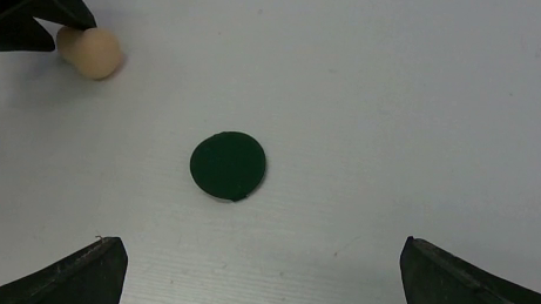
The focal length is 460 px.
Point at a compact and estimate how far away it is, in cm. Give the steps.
Position in the image: (230, 166)
Opposite edges: (190, 166), (266, 166)
Size in pixels = 266 - 190 = 76 px
Real size ≈ 5.2 cm
Distance = focal length * real size / size in pixels = 460 * 5.2 / 76 = 31.5 cm
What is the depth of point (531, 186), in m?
0.293
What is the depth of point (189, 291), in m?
0.289
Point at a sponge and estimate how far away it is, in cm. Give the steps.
Position in the image: (90, 52)
Opposite edges: (58, 52), (123, 55)
Size in pixels = sqrt((123 - 58)^2 + (55 - 52)^2) = 65 px
Real size ≈ 4.8 cm
Distance = focal length * real size / size in pixels = 460 * 4.8 / 65 = 34.0 cm
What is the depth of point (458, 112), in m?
0.321
